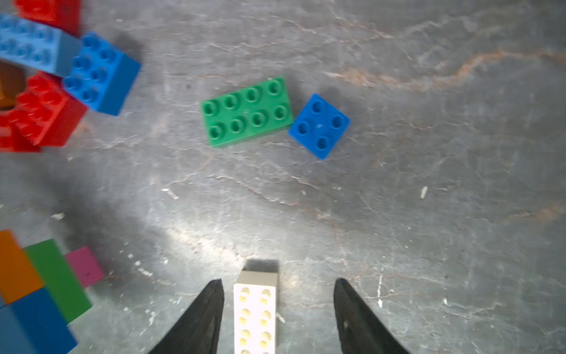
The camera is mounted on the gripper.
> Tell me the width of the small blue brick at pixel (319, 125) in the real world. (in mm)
32mm
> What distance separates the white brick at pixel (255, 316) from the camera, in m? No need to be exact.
0.15m
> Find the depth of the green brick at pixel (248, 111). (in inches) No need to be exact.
6in
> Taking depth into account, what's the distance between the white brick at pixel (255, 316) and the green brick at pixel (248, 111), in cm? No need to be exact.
14cm
